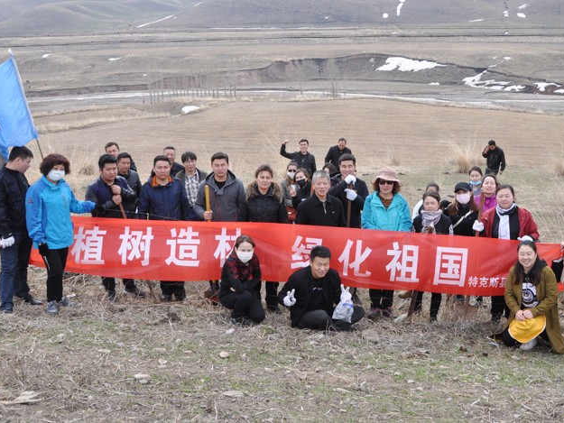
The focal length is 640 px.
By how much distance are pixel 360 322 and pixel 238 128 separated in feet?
64.4

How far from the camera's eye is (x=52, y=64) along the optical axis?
75.6m

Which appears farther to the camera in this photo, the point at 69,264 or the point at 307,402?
the point at 69,264

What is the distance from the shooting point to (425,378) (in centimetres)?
525

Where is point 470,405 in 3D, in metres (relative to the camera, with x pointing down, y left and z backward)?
(1.45, -1.41, -4.74)

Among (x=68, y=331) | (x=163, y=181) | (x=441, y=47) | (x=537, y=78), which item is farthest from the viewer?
(x=441, y=47)

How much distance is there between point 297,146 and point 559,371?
1575cm

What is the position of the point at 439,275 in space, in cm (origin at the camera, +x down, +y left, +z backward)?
(70, -174, -699)

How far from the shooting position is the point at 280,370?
17.5 ft

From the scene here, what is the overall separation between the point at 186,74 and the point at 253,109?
111 feet

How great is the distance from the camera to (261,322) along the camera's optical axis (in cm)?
652

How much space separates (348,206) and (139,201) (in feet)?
8.16

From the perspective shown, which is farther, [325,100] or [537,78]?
[537,78]

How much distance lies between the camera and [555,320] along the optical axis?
607 cm

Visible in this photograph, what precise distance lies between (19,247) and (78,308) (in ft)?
2.89

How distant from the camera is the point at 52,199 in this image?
6.55 meters

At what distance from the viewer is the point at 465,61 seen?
63642mm

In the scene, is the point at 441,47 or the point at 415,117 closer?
the point at 415,117

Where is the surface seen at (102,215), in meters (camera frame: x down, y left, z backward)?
(0.04, 2.12, -7.63)

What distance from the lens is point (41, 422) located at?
4.32 m

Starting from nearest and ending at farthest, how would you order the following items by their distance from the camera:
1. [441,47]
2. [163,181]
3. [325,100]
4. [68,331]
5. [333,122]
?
[68,331] → [163,181] → [333,122] → [325,100] → [441,47]

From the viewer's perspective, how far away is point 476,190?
8409mm

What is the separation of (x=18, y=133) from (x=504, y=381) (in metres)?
5.84
